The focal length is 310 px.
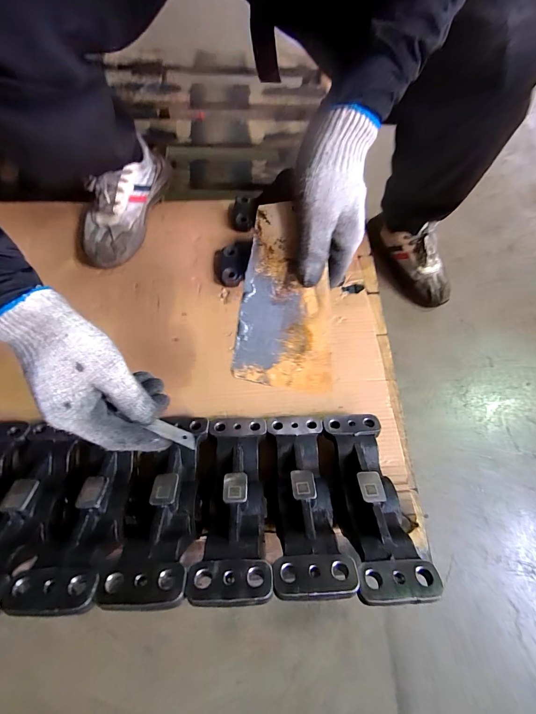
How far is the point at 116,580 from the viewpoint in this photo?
303 millimetres

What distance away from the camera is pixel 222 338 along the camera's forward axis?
1.711 ft

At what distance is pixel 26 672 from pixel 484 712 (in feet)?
2.194

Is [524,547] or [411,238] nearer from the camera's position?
[524,547]

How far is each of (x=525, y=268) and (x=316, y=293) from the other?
795 millimetres

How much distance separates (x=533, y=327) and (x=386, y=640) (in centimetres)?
69.4

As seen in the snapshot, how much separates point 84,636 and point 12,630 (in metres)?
0.112

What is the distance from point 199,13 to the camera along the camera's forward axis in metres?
0.775

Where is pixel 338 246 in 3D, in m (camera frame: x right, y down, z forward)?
(0.067, -0.105, 0.296)

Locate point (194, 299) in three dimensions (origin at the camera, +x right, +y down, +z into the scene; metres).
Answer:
(-0.129, -0.101, 0.549)

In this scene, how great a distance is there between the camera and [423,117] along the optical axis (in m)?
0.359

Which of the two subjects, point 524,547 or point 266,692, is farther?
point 524,547

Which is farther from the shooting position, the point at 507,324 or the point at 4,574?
the point at 507,324

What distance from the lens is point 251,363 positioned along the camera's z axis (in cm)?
33.1

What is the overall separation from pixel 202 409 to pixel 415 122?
0.462 metres

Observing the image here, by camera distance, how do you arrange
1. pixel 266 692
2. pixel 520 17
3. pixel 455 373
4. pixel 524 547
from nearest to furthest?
pixel 520 17
pixel 266 692
pixel 524 547
pixel 455 373

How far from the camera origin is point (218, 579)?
0.975ft

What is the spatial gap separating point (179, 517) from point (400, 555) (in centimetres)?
24.4

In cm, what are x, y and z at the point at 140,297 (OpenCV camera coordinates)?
(-22.3, -10.4, 54.4)

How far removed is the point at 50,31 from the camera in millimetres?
244

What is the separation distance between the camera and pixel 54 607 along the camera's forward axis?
0.276 m

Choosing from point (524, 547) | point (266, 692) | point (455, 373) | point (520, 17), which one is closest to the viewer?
point (520, 17)

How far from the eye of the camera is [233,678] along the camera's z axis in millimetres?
454
